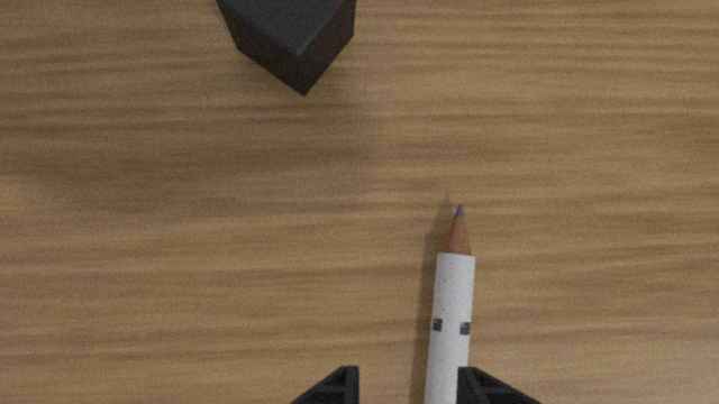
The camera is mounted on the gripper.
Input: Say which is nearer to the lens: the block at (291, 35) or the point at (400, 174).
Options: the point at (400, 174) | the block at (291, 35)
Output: the block at (291, 35)
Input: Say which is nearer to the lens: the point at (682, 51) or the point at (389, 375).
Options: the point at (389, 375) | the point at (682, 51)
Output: the point at (389, 375)
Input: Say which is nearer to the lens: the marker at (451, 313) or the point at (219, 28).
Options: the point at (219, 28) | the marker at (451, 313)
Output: the marker at (451, 313)
